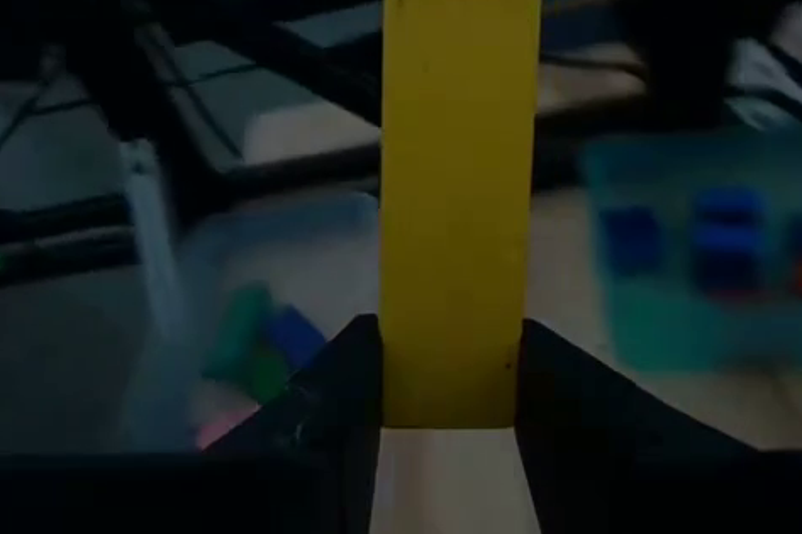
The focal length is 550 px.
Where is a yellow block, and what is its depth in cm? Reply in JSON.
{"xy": [462, 27], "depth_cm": 8.8}
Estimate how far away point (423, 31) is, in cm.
8.9
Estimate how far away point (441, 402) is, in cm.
9.6
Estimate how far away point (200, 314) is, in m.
0.326
